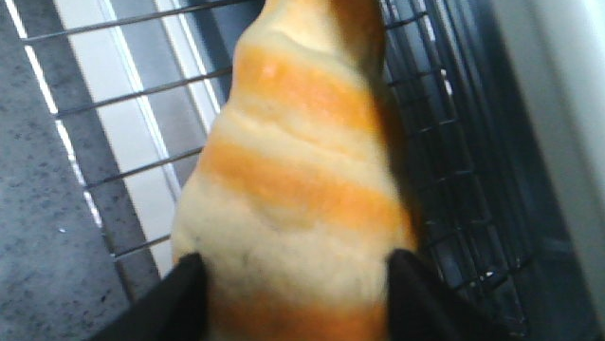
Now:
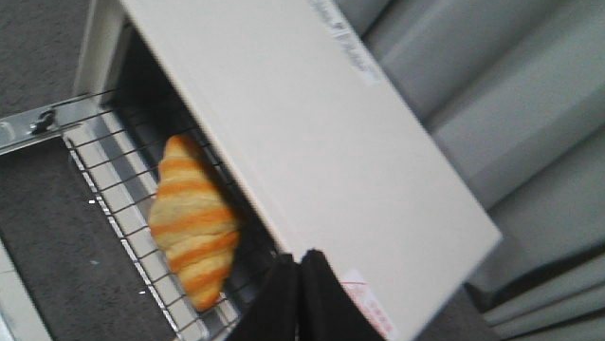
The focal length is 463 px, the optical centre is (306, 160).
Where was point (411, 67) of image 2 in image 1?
out of view
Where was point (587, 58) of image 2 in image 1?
out of view
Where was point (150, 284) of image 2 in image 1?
hidden
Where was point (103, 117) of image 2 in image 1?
out of view
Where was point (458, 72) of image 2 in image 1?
out of view
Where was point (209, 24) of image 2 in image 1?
out of view
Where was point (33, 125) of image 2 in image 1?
out of view
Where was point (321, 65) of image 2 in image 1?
out of view
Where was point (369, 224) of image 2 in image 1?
out of view
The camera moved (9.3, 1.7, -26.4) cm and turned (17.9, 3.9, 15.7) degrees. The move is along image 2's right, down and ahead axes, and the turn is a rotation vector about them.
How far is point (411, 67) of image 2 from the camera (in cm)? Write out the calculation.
Match in image 1: out of view, so can't triangulate
Depth ≈ 57.0 cm
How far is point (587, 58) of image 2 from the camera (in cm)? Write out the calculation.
Match in image 1: out of view, so can't triangulate
Depth ≈ 44.8 cm
